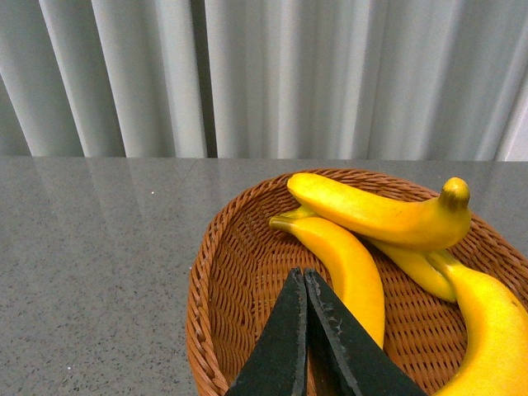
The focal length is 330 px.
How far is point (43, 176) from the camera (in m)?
0.55
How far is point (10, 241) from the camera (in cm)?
38.7
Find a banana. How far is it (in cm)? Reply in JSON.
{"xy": [351, 264], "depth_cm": 27.9}
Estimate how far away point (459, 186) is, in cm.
20.9
